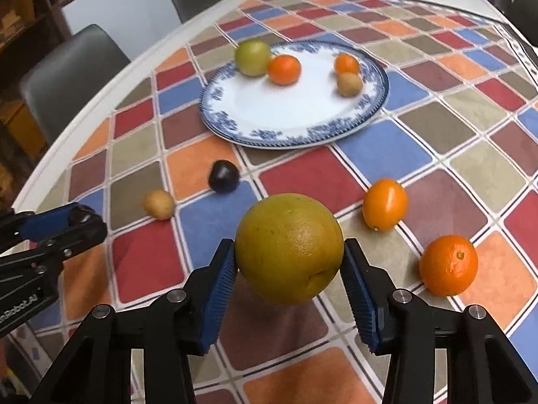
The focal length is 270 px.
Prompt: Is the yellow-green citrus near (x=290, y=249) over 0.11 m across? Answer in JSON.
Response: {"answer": false}

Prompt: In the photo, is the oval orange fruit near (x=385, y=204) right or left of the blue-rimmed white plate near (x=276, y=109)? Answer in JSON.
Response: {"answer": "right"}

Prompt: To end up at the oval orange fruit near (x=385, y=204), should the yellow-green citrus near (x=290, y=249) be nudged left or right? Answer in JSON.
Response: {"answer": "right"}

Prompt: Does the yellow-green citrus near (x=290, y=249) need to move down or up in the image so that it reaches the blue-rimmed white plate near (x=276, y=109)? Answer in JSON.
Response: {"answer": "up"}

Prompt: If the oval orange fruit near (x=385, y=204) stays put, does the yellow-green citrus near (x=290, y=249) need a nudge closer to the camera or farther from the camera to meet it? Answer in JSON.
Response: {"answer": "farther"}

